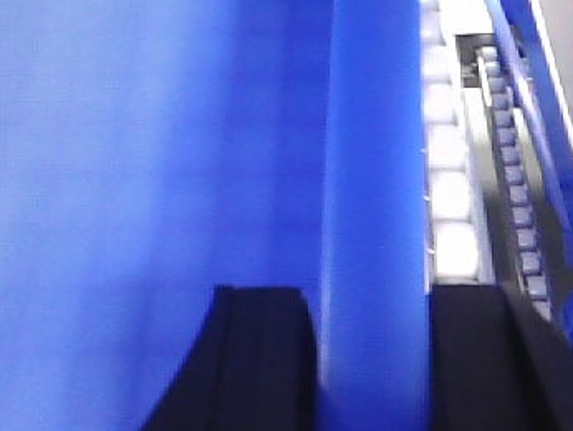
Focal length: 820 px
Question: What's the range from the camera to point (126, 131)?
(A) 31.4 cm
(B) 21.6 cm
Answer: A

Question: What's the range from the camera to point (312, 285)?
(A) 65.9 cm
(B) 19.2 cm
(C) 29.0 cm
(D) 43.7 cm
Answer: C

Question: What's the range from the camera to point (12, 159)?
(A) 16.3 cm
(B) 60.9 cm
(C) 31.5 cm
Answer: C

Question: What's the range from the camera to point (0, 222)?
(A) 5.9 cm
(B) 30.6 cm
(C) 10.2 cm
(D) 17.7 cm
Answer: B

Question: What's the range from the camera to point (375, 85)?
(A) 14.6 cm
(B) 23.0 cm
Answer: A

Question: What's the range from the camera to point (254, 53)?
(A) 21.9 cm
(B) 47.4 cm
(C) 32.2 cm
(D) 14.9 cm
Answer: C

